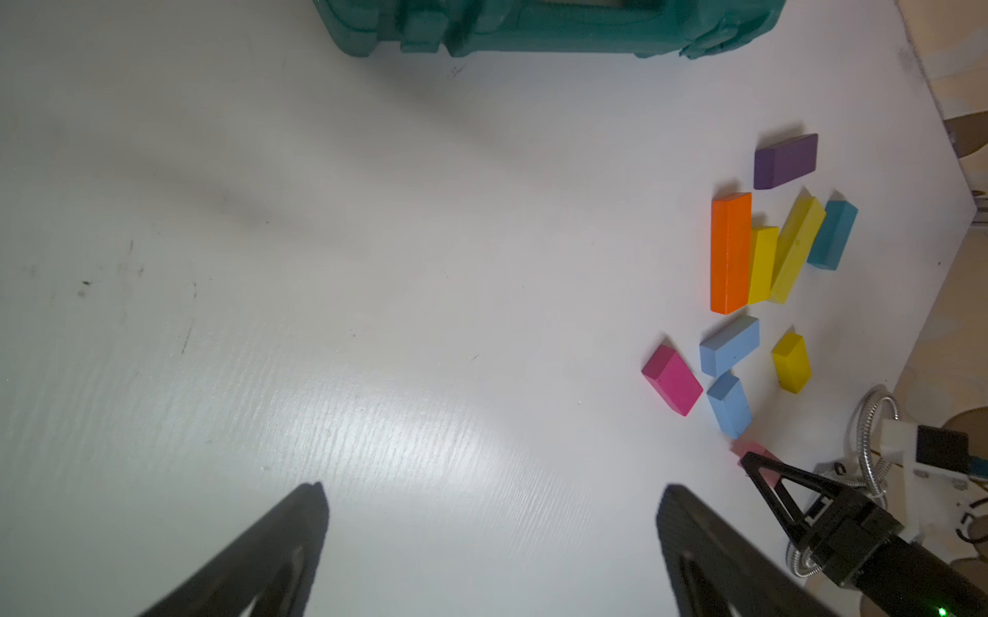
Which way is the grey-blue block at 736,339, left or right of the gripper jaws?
right

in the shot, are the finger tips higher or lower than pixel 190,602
higher

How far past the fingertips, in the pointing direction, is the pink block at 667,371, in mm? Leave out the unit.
160

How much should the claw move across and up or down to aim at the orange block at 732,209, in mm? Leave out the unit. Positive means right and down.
(+184, -32)

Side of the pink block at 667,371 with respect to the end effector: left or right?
right

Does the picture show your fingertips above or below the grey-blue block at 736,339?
below

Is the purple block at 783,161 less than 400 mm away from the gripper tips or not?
yep

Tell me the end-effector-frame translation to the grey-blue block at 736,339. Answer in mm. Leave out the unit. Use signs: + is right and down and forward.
(+214, +72, +196)

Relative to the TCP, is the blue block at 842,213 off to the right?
yep

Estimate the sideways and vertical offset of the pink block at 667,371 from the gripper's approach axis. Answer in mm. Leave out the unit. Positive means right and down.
(+138, +78)

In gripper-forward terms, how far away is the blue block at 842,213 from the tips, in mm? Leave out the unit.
272

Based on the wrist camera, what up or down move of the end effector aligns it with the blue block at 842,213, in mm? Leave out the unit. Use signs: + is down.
-14

